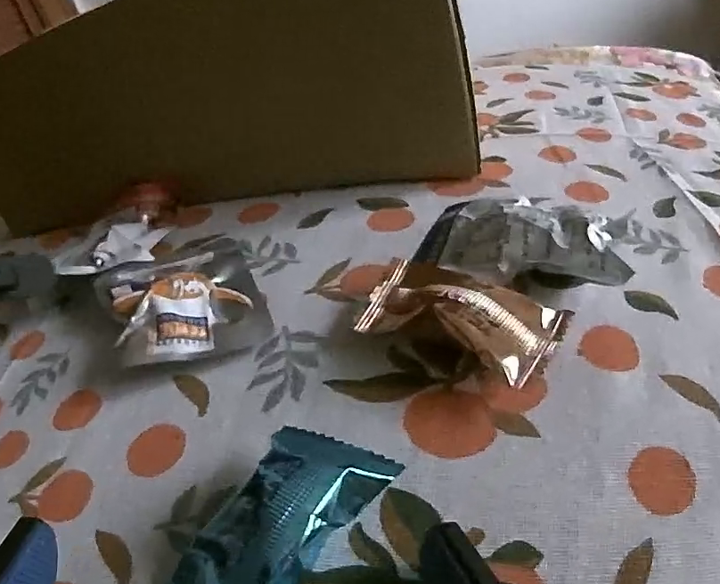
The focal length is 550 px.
How far back from the lens is the surface at (650, 293)? I need it in millimetres. Answer in JSON.
=> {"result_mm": 179}
What is the distance between the camera and the surface at (442, 38)? I need it in millimetres. Answer in JSON.
=> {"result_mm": 216}
From this vantage point, how far off is the surface at (412, 122)? I need it in millimetres. Answer in JSON.
=> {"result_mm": 244}
